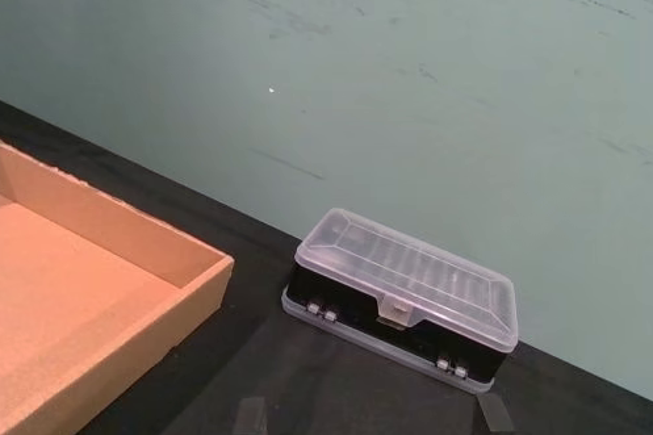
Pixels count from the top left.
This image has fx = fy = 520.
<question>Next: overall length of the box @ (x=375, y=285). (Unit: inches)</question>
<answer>Looks like 5.9 inches.</answer>
